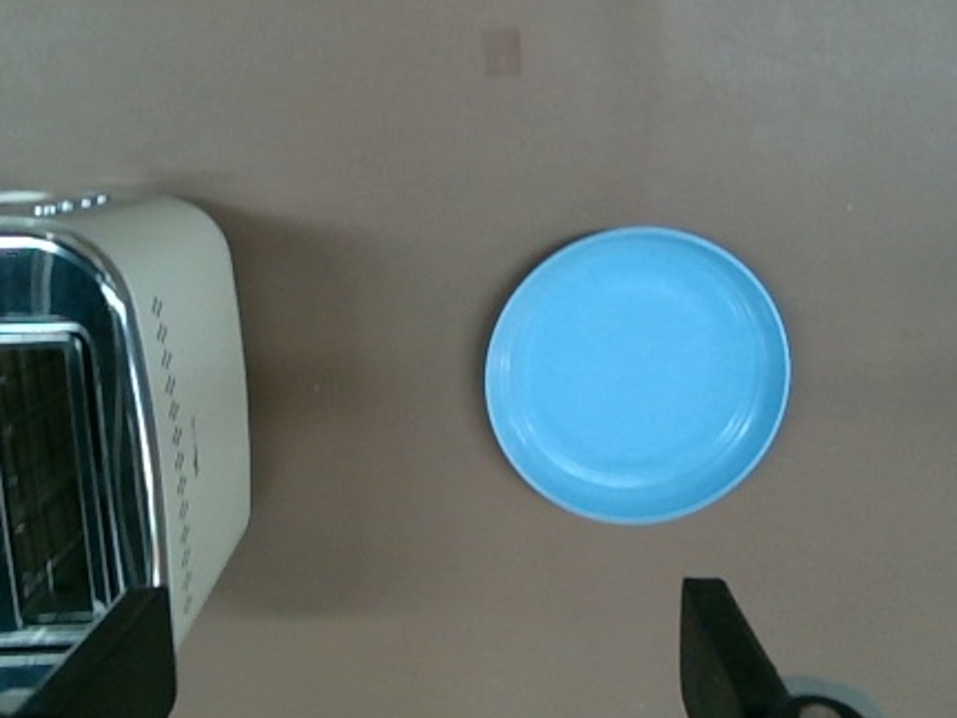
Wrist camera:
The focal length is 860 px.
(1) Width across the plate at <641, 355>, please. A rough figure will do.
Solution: ~20 centimeters.
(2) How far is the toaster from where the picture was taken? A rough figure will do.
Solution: ~38 centimeters.
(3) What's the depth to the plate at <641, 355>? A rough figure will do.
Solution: ~57 centimeters.
